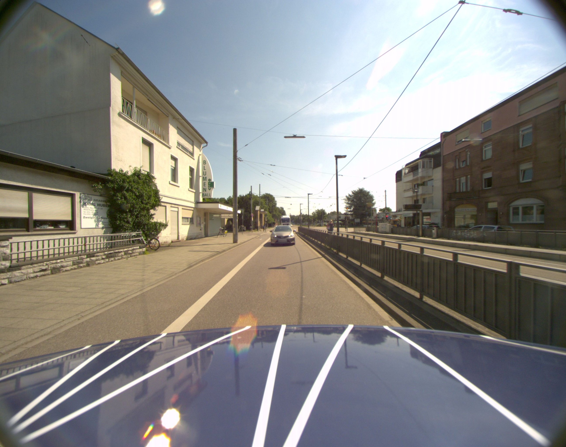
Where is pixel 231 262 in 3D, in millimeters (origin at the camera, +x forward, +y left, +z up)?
(8991, 2367, -1640)

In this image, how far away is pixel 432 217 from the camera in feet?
104

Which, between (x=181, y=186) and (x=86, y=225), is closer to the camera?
(x=86, y=225)

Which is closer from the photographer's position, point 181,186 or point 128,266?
point 128,266

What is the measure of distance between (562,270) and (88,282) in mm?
15881

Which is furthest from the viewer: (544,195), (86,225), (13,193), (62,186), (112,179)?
(544,195)

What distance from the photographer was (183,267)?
24.9ft

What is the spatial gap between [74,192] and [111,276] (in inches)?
184

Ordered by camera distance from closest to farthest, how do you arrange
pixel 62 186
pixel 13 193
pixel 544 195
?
pixel 13 193
pixel 62 186
pixel 544 195

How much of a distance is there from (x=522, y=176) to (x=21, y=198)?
116ft

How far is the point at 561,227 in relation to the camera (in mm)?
16793

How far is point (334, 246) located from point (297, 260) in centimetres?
210

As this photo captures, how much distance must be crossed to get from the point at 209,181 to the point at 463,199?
1201 inches

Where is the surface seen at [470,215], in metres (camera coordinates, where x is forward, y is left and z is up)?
(25.17, -23.55, 1.23)

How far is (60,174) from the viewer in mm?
7276

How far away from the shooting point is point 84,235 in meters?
8.47

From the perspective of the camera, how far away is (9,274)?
15.7 ft

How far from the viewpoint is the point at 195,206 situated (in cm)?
1858

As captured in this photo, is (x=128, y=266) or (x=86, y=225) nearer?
(x=128, y=266)

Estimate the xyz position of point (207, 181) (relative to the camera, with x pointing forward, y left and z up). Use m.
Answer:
(19.92, 7.72, 4.46)

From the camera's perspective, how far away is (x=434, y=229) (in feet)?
57.9

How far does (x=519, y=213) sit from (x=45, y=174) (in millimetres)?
34551

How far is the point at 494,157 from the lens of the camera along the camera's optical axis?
876 inches
